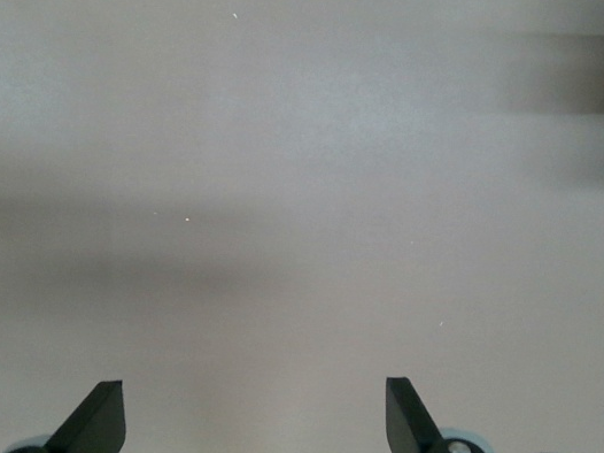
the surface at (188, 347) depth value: 645 millimetres.
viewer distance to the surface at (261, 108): 589 millimetres.
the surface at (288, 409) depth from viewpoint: 667 millimetres.
